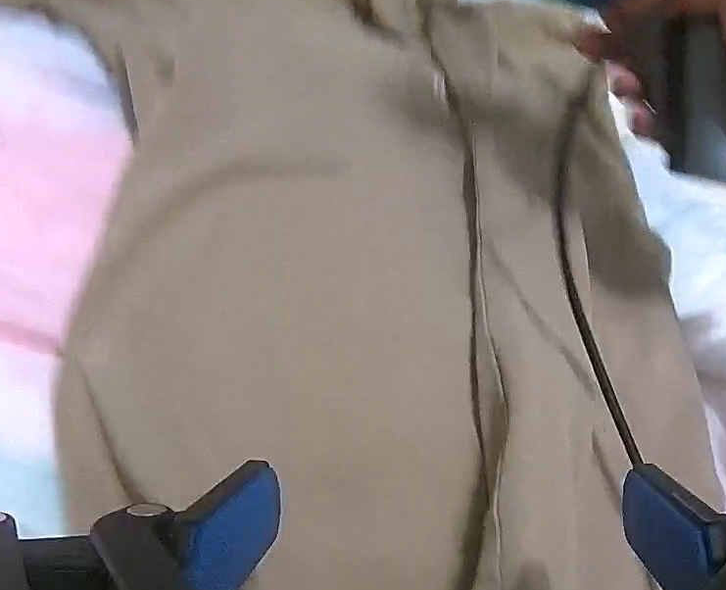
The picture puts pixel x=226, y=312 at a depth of 28.3 cm.
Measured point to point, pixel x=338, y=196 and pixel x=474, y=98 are 15.8 cm apart.
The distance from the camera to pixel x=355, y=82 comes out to 44.5 cm.
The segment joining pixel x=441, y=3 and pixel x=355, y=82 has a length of 12.5 cm.
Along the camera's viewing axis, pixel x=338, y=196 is 35.3 cm out.
